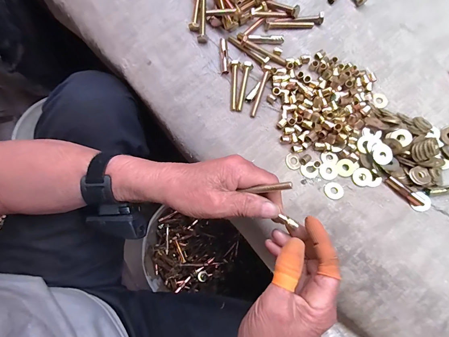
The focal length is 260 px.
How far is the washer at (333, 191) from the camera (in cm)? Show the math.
Edges: (323, 191), (343, 191)
True size ≈ 2.4 cm
Apparent size = 343 - 323 = 20 px
Distance from the camera = focal length × true size / apparent size = 260 × 2.4 / 20 = 31.2 cm
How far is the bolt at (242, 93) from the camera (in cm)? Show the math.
Edges: (250, 61), (236, 110)
True size ≈ 6.5 cm
Apparent size = √((250 - 236)² + (110 - 61)²) = 51 px
Distance from the camera = focal length × true size / apparent size = 260 × 6.5 / 51 = 33.1 cm
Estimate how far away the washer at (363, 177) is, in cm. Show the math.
Edges: (351, 177), (372, 177)
True size ≈ 2.5 cm
Apparent size = 372 - 351 = 21 px
Distance from the camera = focal length × true size / apparent size = 260 × 2.5 / 21 = 31.0 cm
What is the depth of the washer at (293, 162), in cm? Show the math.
Edges: (293, 153), (293, 170)
True size ≈ 2.0 cm
Apparent size = 170 - 153 = 17 px
Distance from the camera = focal length × true size / apparent size = 260 × 2.0 / 17 = 30.6 cm
